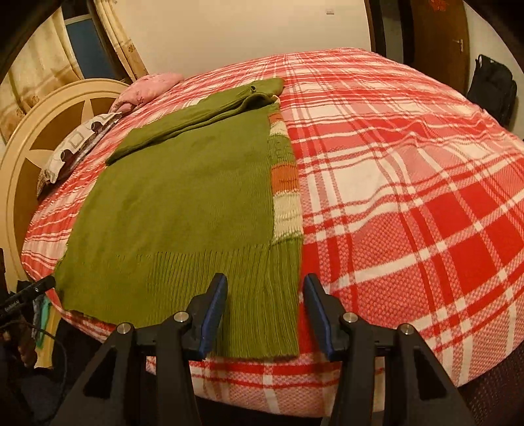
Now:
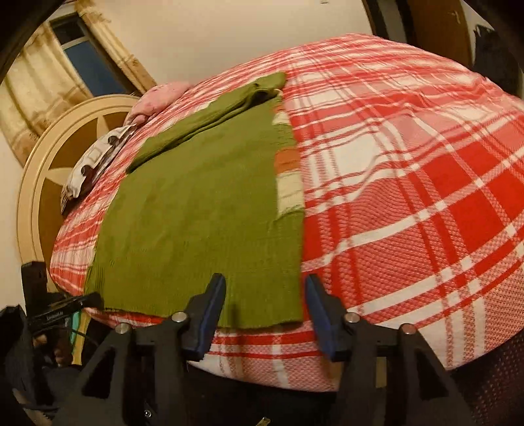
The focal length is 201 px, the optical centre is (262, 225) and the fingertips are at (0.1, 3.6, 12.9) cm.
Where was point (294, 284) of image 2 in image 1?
[290, 317]
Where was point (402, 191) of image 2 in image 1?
[405, 227]
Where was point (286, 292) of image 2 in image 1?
[281, 325]
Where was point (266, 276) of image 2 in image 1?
[258, 304]
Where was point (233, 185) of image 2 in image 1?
[224, 197]
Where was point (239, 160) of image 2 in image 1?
[231, 169]
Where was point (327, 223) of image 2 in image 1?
[326, 254]
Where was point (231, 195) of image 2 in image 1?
[221, 208]
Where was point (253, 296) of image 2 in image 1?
[244, 324]
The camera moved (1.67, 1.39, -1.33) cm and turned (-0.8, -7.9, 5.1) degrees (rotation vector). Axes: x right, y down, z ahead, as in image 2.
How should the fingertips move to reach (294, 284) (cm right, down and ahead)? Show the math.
Same point in image 1: (290, 317)
Lens distortion: small
Without the rotation = (290, 317) rotated by (0.8, 7.9, -5.1) degrees = (327, 312)
Shift in x = 327 - 294 = 33 px
Pixels from centre = 327 - 262 = 65 px
Depth = (focal length · move right - pixels from centre · move ahead) / shift = (201 · 1.67 - 65 · (-1.33)) / 33 = (335.67 - (-86.45)) / 33 = 422.12 / 33 = 12.8 cm
Right of the camera ≈ 2.1 cm
Down from the camera ≈ 3.9 cm
From the fingertips = (right, down, depth) - fingertips = (2.1, 3.9, 12.8) - (0.1, 3.6, 12.9) = (2.0, 0.3, -0.1) cm
If I closed now, would that point be between the fingertips? maybe
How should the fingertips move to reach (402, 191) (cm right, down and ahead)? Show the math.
Same point in image 1: (405, 227)
Lens distortion: too large to triangulate
Estimated depth ≈ 11.2 cm
Right of the camera ≈ 9.6 cm
Down from the camera ≈ -2.3 cm
From the fingertips = (right, down, depth) - fingertips = (9.6, -2.3, 11.2) - (0.1, 3.6, 12.9) = (9.5, -5.9, -1.7) cm
If I closed now, would that point be between the fingertips? no
